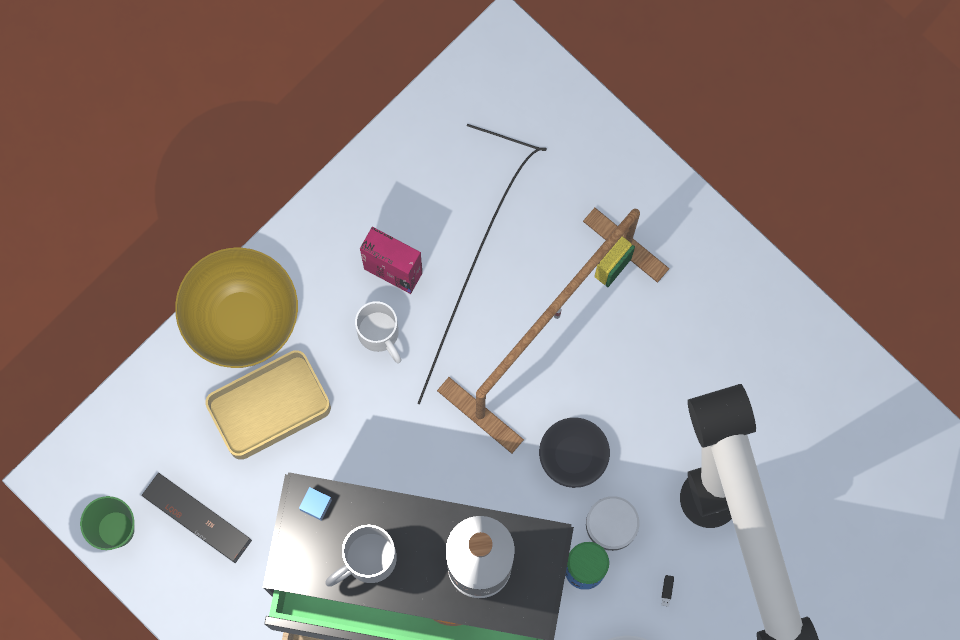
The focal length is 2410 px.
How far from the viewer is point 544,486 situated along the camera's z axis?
3903 millimetres

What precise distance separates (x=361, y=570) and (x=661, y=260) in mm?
922

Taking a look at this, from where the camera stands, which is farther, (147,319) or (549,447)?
(147,319)

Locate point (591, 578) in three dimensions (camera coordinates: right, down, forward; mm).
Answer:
(174, 403, 3754)

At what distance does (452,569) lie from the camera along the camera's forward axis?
3.082m

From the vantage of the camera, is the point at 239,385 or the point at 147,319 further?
the point at 147,319

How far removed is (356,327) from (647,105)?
1.077 meters

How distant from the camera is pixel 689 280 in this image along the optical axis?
396.9 cm

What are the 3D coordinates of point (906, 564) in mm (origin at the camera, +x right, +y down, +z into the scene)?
(687, 394, 3882)

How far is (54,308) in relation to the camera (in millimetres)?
4623

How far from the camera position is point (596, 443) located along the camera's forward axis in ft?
12.811

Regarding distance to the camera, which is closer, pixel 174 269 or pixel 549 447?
pixel 549 447

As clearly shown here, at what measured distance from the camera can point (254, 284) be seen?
3.955 m

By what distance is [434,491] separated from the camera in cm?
390.1

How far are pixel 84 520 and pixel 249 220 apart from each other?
1.008m

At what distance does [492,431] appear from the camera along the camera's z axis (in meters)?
3.908

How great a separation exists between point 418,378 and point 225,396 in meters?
0.316
